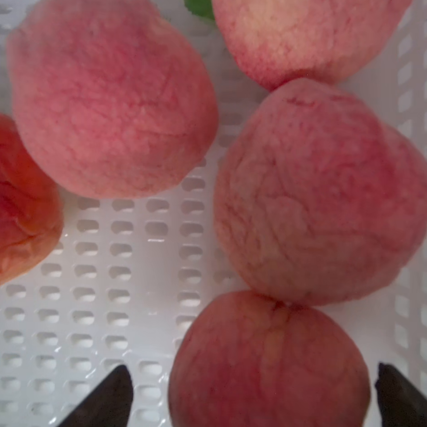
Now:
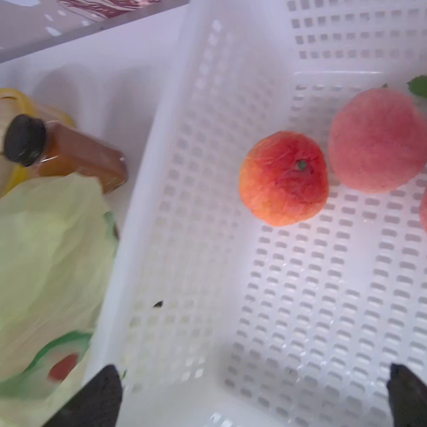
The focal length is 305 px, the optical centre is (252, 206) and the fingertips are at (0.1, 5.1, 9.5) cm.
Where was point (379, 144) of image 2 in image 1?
[81, 106]
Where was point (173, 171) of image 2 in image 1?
out of view
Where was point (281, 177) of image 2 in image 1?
out of view
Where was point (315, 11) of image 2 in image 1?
out of view
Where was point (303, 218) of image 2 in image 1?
[7, 274]
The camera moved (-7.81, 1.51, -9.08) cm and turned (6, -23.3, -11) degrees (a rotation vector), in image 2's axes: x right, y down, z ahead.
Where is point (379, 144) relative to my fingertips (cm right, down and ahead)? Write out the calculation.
In image 1: (81, 106)
Lens distortion: small
Without the rotation = (81, 106) rotated by (-6, 23.3, 11) degrees = (238, 134)
Parallax in x = 238 − 379 = -141 px
Pixels from centre = 238 − 252 = -14 px
Depth = (focal length × move right − pixels from centre × move ahead) / parallax = (305 × (-7.81) − (-14) × (-9.08)) / (-141) = (-2382.05 − 127.12) / (-141) = -2509.17 / (-141) = 17.8 cm
Right of the camera ≈ 7.4 cm
Down from the camera ≈ -3.4 cm
Offset = (right, down, depth) − fingertips = (7.4, -3.4, 17.8) − (0.1, 5.1, 9.5) = (7.3, -8.5, 8.3) cm
If I closed now, would that point be between the fingertips? no
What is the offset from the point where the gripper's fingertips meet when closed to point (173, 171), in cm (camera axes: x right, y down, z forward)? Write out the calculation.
In image 1: out of view, so can't triangulate
Depth ≈ 20.5 cm
Right of the camera ≈ -5.3 cm
Down from the camera ≈ -2.2 cm
Offset = (right, down, depth) − fingertips = (-5.3, -2.2, 20.5) − (0.1, 5.1, 9.5) = (-5.4, -7.3, 11.0) cm
If I closed now, would that point be between the fingertips? no
